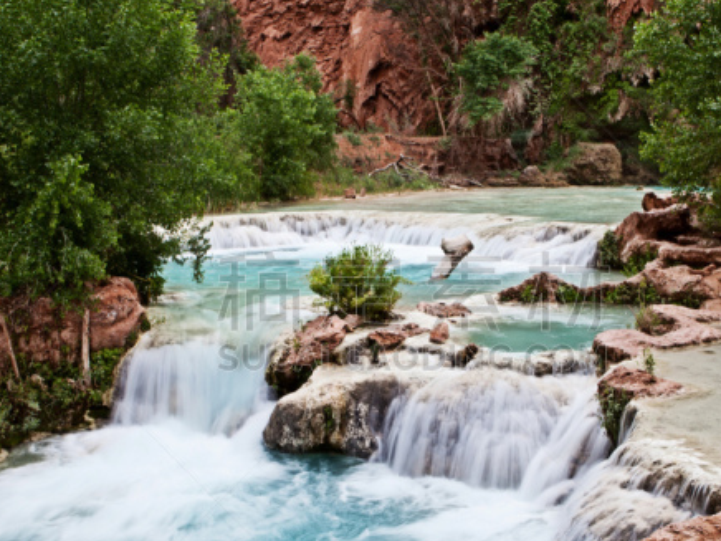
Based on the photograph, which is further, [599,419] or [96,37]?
[96,37]

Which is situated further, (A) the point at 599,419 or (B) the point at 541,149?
(B) the point at 541,149

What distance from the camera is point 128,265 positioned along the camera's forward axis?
1180 centimetres

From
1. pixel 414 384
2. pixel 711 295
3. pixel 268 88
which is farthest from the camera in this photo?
pixel 268 88

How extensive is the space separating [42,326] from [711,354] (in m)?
7.67

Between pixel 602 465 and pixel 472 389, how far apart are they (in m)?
2.10

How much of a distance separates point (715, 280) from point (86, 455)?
28.7ft

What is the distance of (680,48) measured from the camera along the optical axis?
13060 mm

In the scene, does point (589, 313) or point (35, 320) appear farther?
point (589, 313)

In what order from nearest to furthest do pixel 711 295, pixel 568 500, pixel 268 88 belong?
pixel 568 500
pixel 711 295
pixel 268 88

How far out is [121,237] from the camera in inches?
432

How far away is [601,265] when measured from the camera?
51.1ft

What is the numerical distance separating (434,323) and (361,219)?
41.5ft

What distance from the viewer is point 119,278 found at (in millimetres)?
10829

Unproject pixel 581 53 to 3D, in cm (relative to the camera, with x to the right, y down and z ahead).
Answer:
(1062, -1035, 3866)

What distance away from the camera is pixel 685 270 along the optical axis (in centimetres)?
1207

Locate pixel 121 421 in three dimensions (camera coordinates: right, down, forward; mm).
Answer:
(-2838, 1806, 9743)

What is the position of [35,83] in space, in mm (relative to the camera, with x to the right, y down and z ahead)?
(-3748, -2151, 9757)

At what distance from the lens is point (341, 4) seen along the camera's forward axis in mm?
47435

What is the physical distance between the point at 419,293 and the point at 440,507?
251 inches

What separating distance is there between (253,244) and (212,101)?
30.6 ft

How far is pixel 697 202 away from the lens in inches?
568

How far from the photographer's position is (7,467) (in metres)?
8.62
